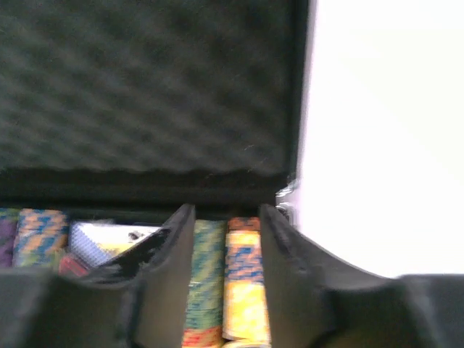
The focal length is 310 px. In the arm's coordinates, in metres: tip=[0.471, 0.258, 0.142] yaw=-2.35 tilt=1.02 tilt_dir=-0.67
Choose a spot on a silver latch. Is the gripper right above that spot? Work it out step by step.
Silver latch: at (286, 195)
Spot straight below the gripper: (248, 209)
Offset right in the image ≈ 0.028 m
Offset up in the image ≈ 0.010 m
Image right, in the arm's axes = (cos(yaw), sin(yaw)) = (cos(-2.35), sin(-2.35)) = (-0.703, -0.711)
Image up, in the arm's axes = (-sin(yaw), cos(yaw)) = (0.711, -0.703)
Move = offset right × image right + offset up × image up = 0.028 × (-0.703, -0.711) + 0.010 × (0.711, -0.703) = (-0.013, -0.027) m
New position = tip + move = (0.471, 0.258) + (-0.013, -0.027) = (0.458, 0.231) m
Distance to move = √((-0.013)² + (-0.027)²) = 0.030 m
Lined up (within 0.02 m)? 0.030 ≥ 0.02, so no
